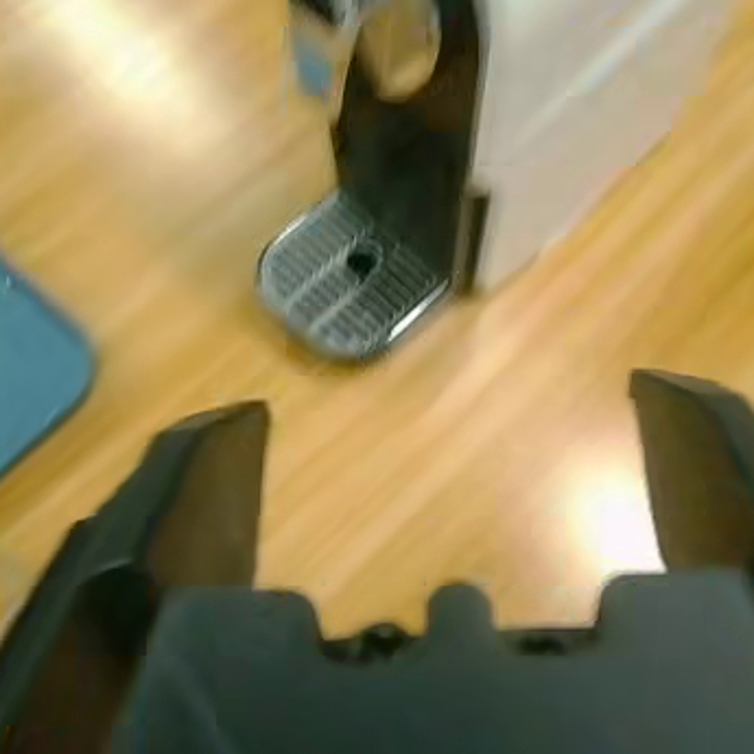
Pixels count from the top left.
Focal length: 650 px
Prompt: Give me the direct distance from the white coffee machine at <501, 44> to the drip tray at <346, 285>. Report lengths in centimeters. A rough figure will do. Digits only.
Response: 16

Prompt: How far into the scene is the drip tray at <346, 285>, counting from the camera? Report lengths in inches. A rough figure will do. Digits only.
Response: 13

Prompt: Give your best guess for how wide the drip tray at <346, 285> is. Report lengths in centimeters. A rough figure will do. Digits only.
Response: 8

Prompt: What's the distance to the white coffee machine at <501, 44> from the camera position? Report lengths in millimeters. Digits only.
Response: 195

